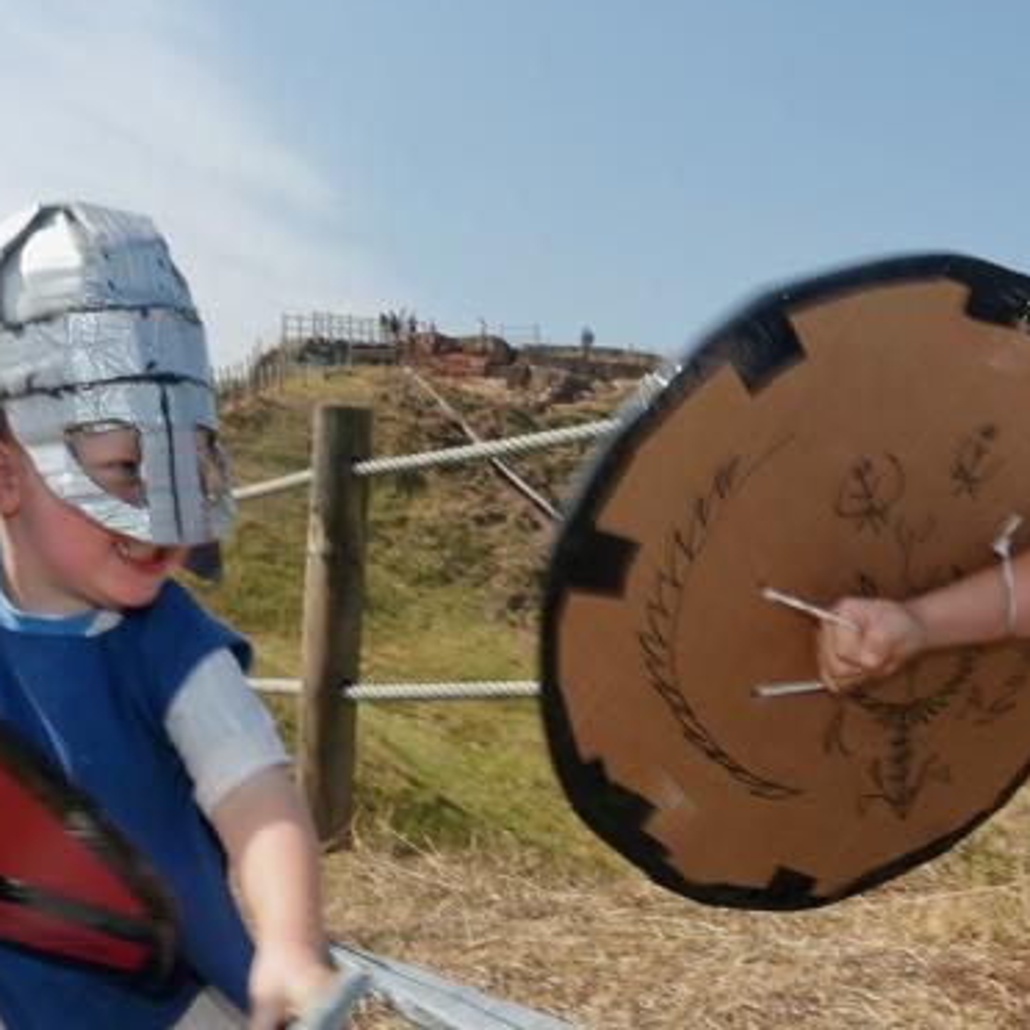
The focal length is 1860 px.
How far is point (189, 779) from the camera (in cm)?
110.0
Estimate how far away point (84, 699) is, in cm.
107.9
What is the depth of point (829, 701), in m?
1.200
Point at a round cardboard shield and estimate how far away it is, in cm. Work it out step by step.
Pixel: (820, 521)
Edges: (643, 865), (1014, 272)
Size in the image = √((1014 − 643)² + (865 − 272)²) = 699 px
Actual size ≈ 43.5 cm
Depth = focal length × actual size / size in the image = 1860 × 43.5 / 699 = 115.8 cm
